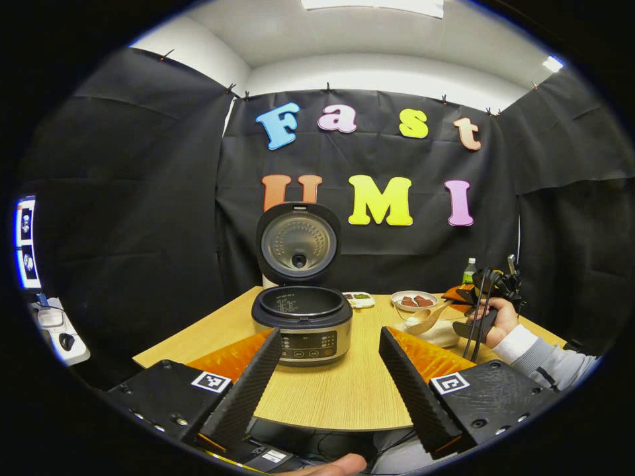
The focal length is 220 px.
**Question:** I'd like the distance from the camera to the spot at (400,147). In inches, please.
**Answer:** 39.9

**Question:** Say the depth of the rice cooker at (302,320). In inches, please.
**Answer:** 14.6

**Question:** The spot at (182,266) and the spot at (315,174): which one is nearer to the camera?
**Answer:** spot at (182,266)

